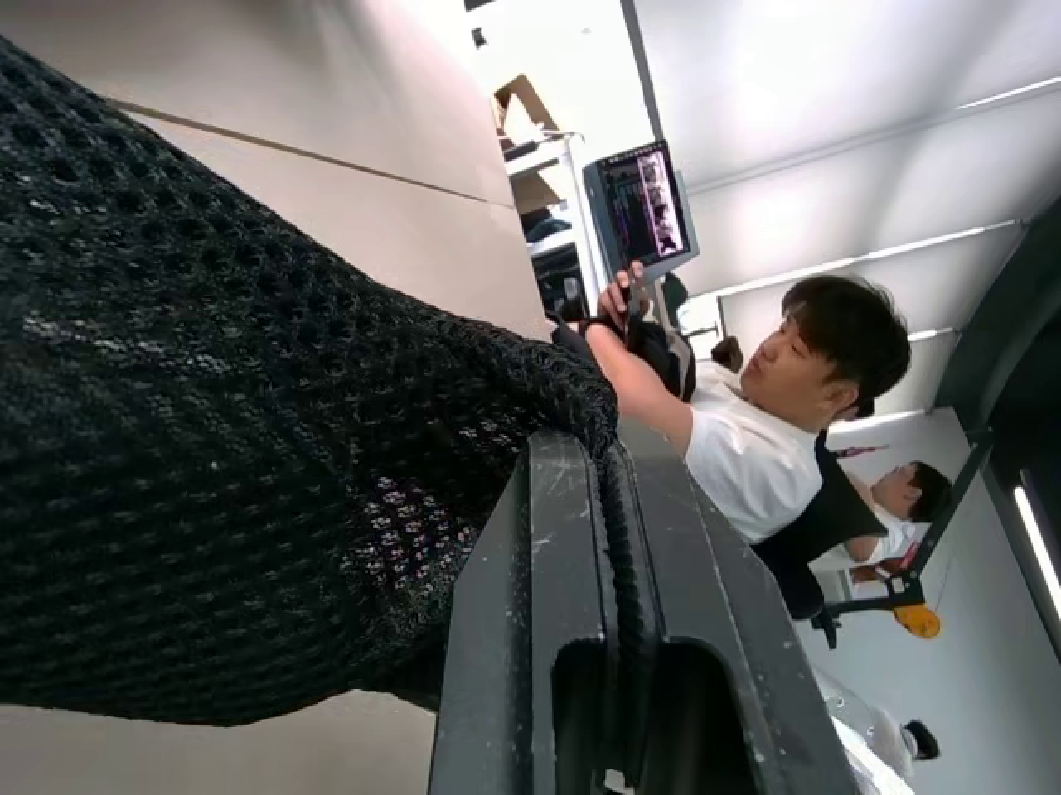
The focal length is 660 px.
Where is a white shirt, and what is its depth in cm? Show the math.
Position in the image: (750, 459)
Edges: (693, 420), (805, 506)
Size in the image = √((805 − 693)² + (506 − 420)²) = 141 px
Actual size ≈ 20.8 cm
Distance = focal length × actual size / size in the image = 660 × 20.8 / 141 = 97.4 cm
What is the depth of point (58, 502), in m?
0.074
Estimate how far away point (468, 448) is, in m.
0.102
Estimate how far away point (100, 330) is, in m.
0.075
